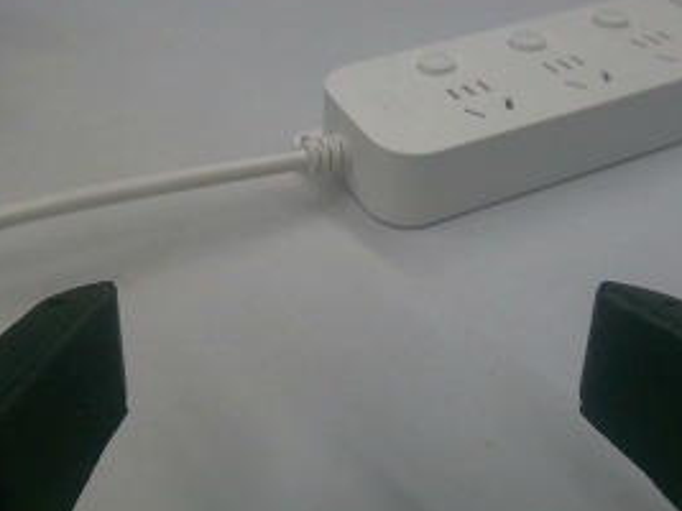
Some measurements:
**closest to cam between the spot at pixel (425, 443) and the spot at pixel (412, 106)?**
The spot at pixel (425, 443).

**Does the gap between the lens and the spot at pixel (422, 330) exceed 77 mm?**
Yes.

**Distance of the spot at pixel (215, 374) from the lens, in millimetres?**
154 mm.

**What depth would a depth sensor at the camera report for the spot at pixel (540, 52), in millimetres?**
224 mm.

**Report the point-to-point distance between the spot at pixel (425, 443) and the spot at pixel (422, 330). Report lengths in millimetres.**
36 mm.

**Determine whether the spot at pixel (261, 37) is positioned at a distance of less than 100 mm from the camera.**
No.

**camera to the spot at pixel (11, 65) distance pls
Report lengths in millimetres.**
294 mm.

